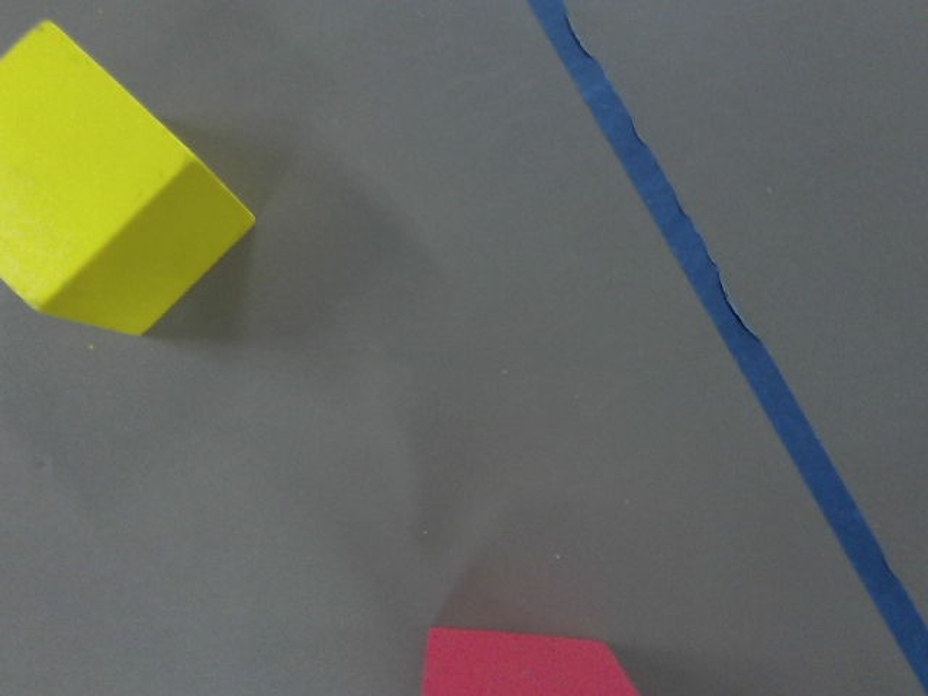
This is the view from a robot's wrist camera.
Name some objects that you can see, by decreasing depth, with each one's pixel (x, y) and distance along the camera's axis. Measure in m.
blue tape strip: [689, 248], 0.205 m
yellow block: [108, 219], 0.150 m

